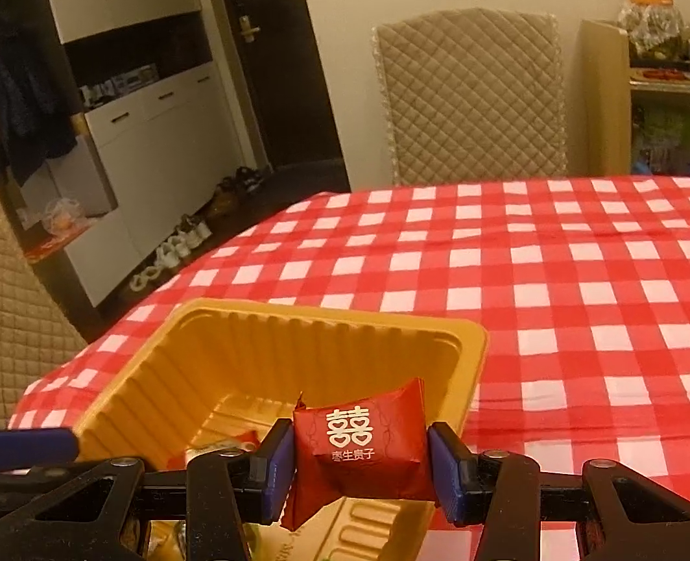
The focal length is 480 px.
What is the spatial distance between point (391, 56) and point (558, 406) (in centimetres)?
97.4

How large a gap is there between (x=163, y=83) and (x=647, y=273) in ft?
8.75

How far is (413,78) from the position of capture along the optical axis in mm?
1052

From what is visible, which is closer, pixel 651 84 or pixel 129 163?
pixel 651 84

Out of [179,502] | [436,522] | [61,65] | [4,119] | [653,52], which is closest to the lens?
[179,502]

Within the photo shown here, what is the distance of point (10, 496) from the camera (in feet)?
0.34

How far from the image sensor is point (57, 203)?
2.00 m

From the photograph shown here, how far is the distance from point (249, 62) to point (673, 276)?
3166mm

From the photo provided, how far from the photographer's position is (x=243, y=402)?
0.33 meters

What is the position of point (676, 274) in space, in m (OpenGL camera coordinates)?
(0.282, 0.010, -0.344)

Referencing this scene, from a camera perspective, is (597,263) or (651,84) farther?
(651,84)

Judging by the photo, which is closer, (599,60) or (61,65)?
(599,60)

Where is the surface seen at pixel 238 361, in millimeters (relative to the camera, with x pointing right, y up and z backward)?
(-75, -56, -331)

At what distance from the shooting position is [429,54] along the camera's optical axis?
1.02 meters

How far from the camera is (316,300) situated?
431 mm

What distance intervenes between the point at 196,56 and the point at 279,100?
642mm

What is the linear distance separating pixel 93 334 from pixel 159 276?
1.436ft

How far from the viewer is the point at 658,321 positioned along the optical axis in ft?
1.01

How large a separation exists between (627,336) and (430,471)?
253mm

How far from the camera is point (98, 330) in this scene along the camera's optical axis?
202.2cm

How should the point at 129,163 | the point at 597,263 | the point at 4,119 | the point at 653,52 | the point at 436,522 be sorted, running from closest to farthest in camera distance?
1. the point at 436,522
2. the point at 597,263
3. the point at 653,52
4. the point at 4,119
5. the point at 129,163

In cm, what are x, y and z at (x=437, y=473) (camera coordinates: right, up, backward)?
(2.3, -4.8, -11.3)

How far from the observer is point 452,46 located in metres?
1.00
